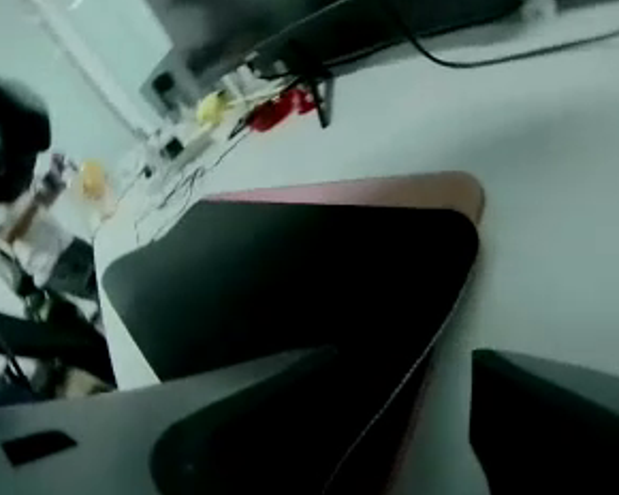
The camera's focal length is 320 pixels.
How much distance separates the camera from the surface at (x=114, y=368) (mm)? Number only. 352
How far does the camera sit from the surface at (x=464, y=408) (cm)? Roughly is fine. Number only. 12
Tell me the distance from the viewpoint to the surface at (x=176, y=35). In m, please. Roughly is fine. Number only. 0.61
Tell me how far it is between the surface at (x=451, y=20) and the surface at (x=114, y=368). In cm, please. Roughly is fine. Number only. 61
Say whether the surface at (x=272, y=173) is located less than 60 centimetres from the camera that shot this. yes
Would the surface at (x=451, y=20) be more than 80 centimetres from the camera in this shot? no
